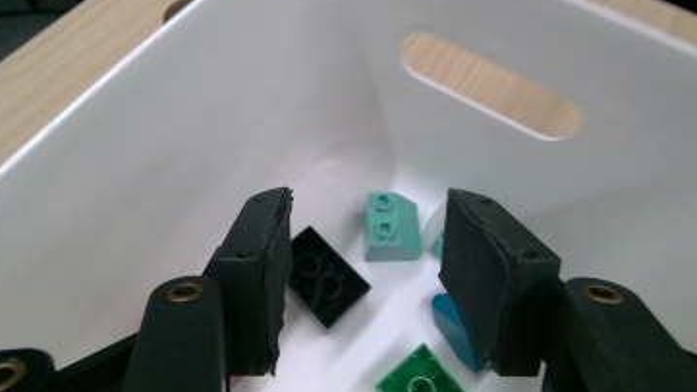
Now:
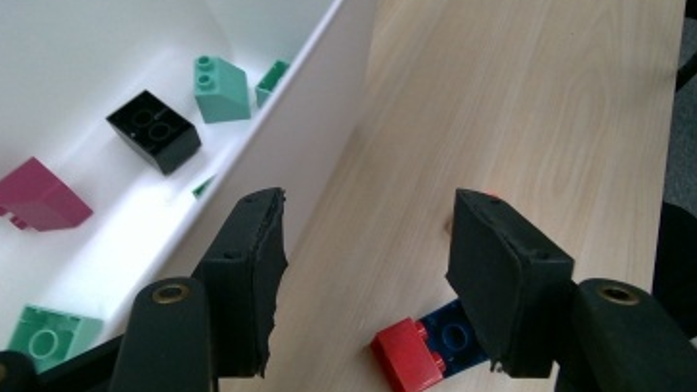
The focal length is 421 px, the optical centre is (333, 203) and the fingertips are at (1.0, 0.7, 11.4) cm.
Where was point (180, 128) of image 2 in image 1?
[354, 288]
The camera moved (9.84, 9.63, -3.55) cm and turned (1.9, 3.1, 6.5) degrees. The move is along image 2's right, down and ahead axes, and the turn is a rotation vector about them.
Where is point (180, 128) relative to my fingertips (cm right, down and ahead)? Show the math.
Same point in image 1: (354, 288)
Lens distortion: small
Without the rotation = (354, 288) rotated by (-1.9, -3.1, -6.5) degrees = (342, 301)
Disparity in y = 301 - 128 = 173 px
Pixels from centre = 301 - 203 = 98 px
Depth = (focal length * move down - pixels from centre * move ahead) / disparity = (421 * 9.63 - 98 * (-3.55)) / 173 = (4054.23 - (-347.9)) / 173 = 4402.13 / 173 = 25.4 cm
Right of the camera = (x - centre x) * depth / focal length = (180 - 333) * 25.4 / 421 = -9.2 cm
Down from the camera = (y - centre y) * depth / focal length = (128 - 203) * 25.4 / 421 = -4.5 cm
Offset = (right, down, depth) - fingertips = (-9.2, -4.5, 25.4) - (1.0, 0.7, 11.4) = (-10.2, -5.2, 14.0) cm
Is that point where the fingertips would close? no
